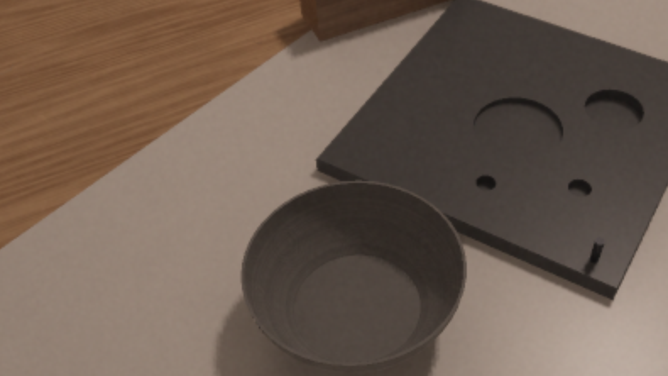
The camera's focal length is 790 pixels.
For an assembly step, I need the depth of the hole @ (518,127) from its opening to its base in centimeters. 0.4 centimeters
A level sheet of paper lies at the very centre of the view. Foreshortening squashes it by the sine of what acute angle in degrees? 49 degrees
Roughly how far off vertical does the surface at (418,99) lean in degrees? 90 degrees
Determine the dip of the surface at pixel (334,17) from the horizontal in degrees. 90 degrees
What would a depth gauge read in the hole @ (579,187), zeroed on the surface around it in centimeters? 0.5 centimeters
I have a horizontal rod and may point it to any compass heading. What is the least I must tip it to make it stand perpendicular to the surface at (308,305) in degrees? 90 degrees
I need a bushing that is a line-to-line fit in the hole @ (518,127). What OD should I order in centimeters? 4.5 centimeters
